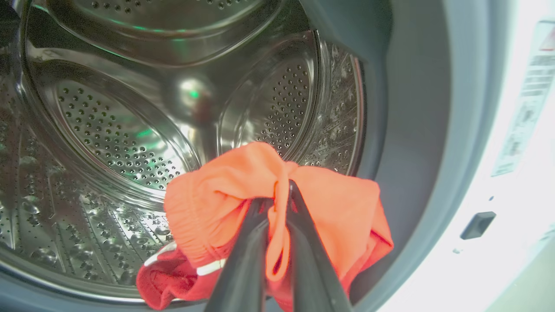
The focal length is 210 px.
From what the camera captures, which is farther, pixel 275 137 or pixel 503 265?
pixel 275 137

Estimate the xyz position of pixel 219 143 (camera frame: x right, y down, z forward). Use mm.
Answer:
(-116, -16, 420)

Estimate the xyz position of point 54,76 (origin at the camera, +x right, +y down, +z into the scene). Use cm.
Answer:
(-30.4, -10.3, 26.9)

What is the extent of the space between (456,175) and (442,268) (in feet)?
0.237

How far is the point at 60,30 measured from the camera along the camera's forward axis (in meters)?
0.241

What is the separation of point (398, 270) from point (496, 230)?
6.5 centimetres

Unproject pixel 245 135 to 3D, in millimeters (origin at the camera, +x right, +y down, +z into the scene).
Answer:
(-64, -31, 418)

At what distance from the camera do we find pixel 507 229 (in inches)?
4.84

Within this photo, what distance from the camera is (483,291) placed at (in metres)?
0.145

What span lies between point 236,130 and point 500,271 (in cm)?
38.5

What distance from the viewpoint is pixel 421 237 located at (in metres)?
0.106

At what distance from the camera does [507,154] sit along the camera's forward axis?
3.53 inches

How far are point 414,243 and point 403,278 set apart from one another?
0.97 inches

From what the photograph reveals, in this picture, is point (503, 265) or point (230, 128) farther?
point (230, 128)

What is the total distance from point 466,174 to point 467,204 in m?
0.019

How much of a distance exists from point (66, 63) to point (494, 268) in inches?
19.73

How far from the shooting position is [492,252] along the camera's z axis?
0.426ft

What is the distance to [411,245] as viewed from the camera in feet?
0.363

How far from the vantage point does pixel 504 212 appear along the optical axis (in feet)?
0.372

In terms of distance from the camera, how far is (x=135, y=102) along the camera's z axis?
1.138 ft
